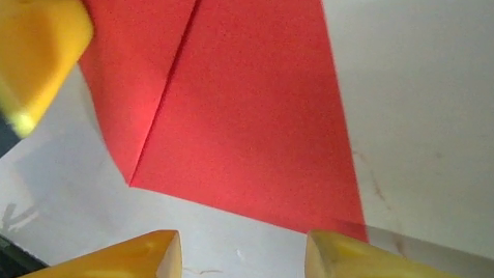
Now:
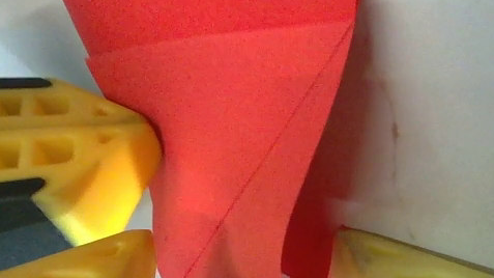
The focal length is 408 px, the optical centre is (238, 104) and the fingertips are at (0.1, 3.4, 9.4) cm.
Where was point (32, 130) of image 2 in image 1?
out of view
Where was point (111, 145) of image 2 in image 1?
[32, 5]
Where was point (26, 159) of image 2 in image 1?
out of view
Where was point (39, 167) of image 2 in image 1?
out of view
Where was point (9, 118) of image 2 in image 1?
out of view
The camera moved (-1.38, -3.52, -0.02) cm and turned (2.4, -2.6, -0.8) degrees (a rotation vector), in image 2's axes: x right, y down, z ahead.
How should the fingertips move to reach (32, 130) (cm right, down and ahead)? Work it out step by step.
Match in image 1: out of view, so can't triangulate
Depth ≈ 11.0 cm
Right of the camera = (x - centre x) * depth / focal length = (32 - 238) * 11.0 / 408 = -5.6 cm
Down from the camera = (y - centre y) * depth / focal length = (130 - 104) * 11.0 / 408 = 0.7 cm
From the fingertips = (right, down, depth) - fingertips = (-5.6, 0.7, 11.0) - (0.1, 3.4, 9.4) = (-5.7, -2.7, 1.6) cm
Would closing now pinch that exact spot? no
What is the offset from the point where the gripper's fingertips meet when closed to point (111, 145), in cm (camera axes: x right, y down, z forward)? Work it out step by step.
Match in image 1: (32, 5)
Lens distortion: small
With the camera's turn undone = (32, 5) rotated by (-2.4, 2.6, 0.8) degrees = (58, 22)
Shift in y = 22 - 145 = -123 px
Pixels from centre = 22 - 104 = -82 px
Depth = (focal length * move down - pixels from centre * move ahead) / shift = (408 * (-3.52) - (-82) * (-0.02)) / (-123) = (-1436.16 - 1.64) / (-123) = -1437.8 / (-123) = 11.7 cm
Right of the camera = (x - centre x) * depth / focal length = (111 - 238) * 11.7 / 408 = -3.6 cm
Down from the camera = (y - centre y) * depth / focal length = (145 - 104) * 11.7 / 408 = 1.2 cm
From the fingertips = (right, down, depth) - fingertips = (-3.6, 1.2, 11.7) - (0.1, 3.4, 9.4) = (-3.7, -2.2, 2.3) cm
Would closing now pinch that exact spot? no
